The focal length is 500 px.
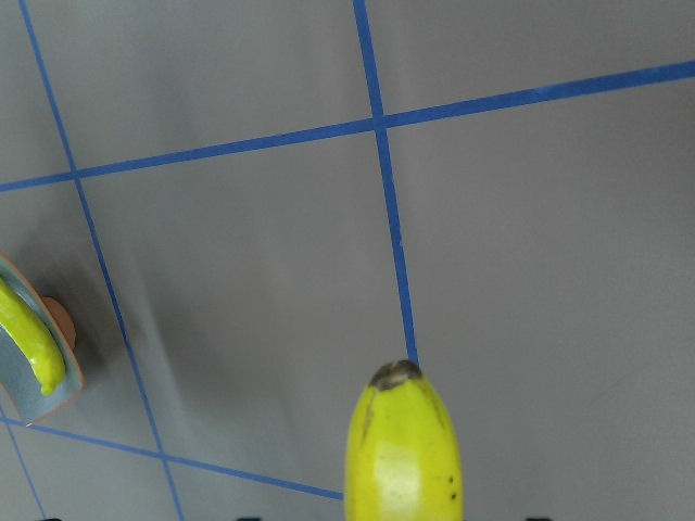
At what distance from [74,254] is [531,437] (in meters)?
0.577

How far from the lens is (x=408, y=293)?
0.446 meters

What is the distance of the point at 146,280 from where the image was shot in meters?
0.600

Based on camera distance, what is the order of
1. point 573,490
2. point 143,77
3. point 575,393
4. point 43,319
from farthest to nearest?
point 43,319 > point 143,77 > point 573,490 > point 575,393

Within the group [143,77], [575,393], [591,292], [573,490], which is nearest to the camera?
[591,292]

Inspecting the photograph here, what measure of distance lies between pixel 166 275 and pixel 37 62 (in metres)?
0.282

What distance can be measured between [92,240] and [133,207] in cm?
9.4

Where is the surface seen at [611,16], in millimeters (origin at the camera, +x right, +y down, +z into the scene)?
(169, -154, 318)

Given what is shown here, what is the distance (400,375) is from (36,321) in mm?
623

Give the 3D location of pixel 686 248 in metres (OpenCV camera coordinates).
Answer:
(0.230, -0.007, 0.339)

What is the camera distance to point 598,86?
13.11 inches

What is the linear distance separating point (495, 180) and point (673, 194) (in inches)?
4.60

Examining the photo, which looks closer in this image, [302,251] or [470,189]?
[470,189]

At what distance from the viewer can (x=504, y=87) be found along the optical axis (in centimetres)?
36.0

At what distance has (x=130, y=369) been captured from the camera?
0.669m

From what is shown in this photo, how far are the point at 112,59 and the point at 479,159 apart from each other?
1.279ft

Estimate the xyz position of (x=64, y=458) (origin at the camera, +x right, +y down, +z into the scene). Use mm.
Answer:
(-474, 335, 835)

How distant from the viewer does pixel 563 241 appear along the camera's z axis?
0.374m

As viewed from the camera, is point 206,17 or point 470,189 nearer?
point 470,189

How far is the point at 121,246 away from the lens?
0.601 metres

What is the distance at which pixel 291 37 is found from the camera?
1.378ft

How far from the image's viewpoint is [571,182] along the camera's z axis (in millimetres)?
359

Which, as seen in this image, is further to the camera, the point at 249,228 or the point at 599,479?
the point at 249,228
